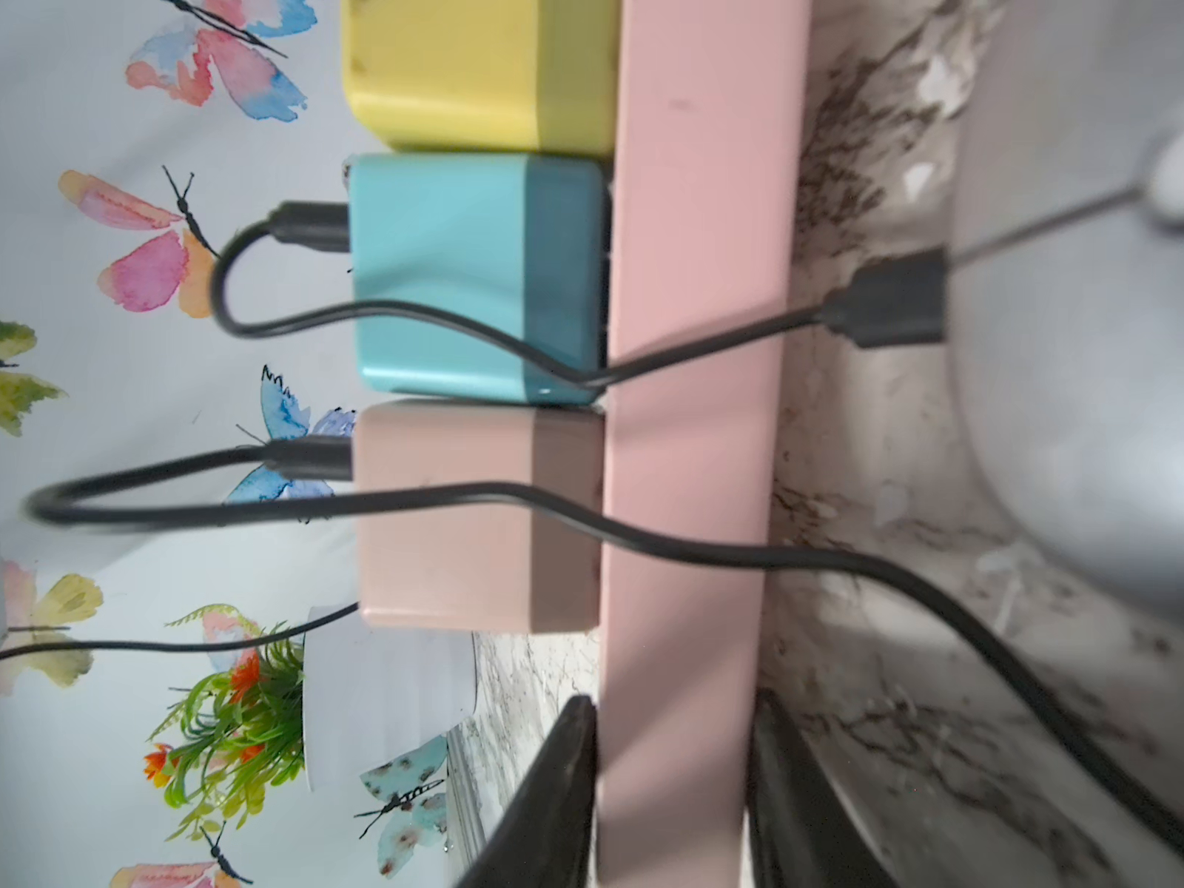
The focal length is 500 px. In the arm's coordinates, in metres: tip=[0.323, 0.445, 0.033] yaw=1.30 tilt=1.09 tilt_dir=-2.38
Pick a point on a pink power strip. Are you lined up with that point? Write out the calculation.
Pink power strip: at (698, 385)
Where the gripper would land if lowered straight down: (763, 691)
Offset right in the picture ≈ 0.019 m (as if seen from straight overhead; perspective puts the point's pixel left of the landing spot)
Offset up in the picture ≈ 0.058 m
Picture right, in the arm's axes = (cos(yaw), sin(yaw)) = (cos(1.30), sin(1.30)) = (0.267, 0.964)
Picture up, in the arm's axes = (-sin(yaw), cos(yaw)) = (-0.964, 0.267)
Move = offset right · picture right + offset up · picture up = 0.019 · (0.267, 0.964) + 0.058 · (-0.964, 0.267) = (-0.051, 0.034) m
New position = tip + move = (0.323, 0.445) + (-0.051, 0.034) = (0.272, 0.479) m
Length of the move = √((-0.051)² + 0.034²) = 0.061 m
Lined up (within 0.02 m)? 0.061 ≥ 0.02, so no
